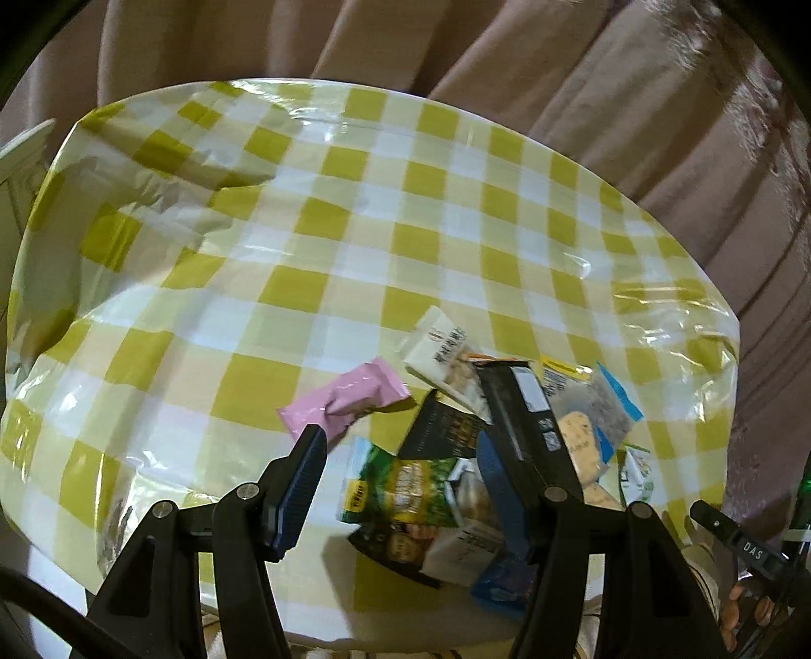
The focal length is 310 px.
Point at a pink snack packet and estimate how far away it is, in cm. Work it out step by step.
Position in the image: (373, 385)
Opposite edges: (332, 381), (354, 421)
Apparent size = √((354 − 332)² + (421 − 381)²) = 46 px
True size ≈ 3.1 cm
Distance from the camera = focal length × true size ÷ apparent size = 310 × 3.1 ÷ 46 = 20.9 cm
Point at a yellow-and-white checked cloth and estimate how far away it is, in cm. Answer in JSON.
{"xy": [223, 246], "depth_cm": 28.1}
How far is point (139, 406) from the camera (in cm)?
16.3
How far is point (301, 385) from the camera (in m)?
0.218
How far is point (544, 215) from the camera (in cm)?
41.2
